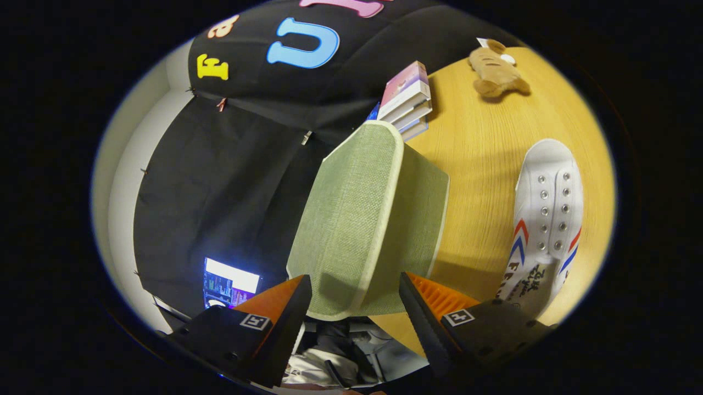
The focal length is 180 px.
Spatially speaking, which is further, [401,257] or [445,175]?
[445,175]

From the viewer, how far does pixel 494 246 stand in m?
0.170

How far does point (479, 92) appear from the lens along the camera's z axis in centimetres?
20.7

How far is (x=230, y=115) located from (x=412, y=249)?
54.83 inches

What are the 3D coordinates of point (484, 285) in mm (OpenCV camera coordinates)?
(157, 113, 157)

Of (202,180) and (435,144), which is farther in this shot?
(202,180)

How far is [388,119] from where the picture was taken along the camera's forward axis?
393mm

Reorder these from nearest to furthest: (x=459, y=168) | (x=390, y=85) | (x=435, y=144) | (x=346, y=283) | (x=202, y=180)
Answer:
(x=346, y=283)
(x=459, y=168)
(x=435, y=144)
(x=390, y=85)
(x=202, y=180)

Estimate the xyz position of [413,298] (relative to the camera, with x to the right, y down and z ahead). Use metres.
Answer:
(0.039, 0.073, 0.102)

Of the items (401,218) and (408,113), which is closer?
(401,218)

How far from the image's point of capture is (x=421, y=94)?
0.283 meters

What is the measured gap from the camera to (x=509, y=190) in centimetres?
17.3

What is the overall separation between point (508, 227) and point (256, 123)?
133.8 cm

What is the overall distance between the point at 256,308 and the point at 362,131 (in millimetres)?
223

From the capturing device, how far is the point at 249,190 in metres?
0.935

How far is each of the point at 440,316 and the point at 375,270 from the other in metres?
0.122

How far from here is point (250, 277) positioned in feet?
2.585

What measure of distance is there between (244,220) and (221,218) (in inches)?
6.14

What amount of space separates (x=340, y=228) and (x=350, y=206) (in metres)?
0.026

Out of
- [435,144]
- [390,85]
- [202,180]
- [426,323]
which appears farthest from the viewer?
[202,180]

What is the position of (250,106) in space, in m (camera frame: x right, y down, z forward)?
(-0.709, -0.754, 0.883)

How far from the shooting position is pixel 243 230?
0.901 metres

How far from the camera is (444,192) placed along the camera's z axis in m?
0.263
